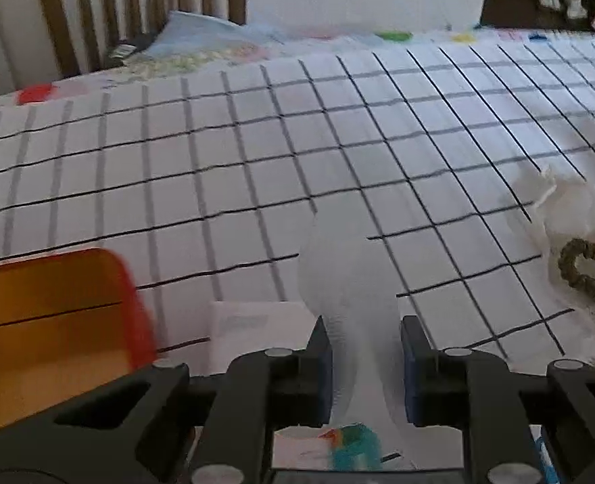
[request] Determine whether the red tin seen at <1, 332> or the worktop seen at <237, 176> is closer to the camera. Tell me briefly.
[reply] Going with the red tin.
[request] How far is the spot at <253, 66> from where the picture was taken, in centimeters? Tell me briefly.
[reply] Estimated at 46.7 centimeters.
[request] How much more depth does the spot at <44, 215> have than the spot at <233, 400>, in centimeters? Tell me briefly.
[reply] That's about 26.2 centimeters.
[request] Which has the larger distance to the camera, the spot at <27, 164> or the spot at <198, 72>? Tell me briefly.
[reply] The spot at <198, 72>, by depth.
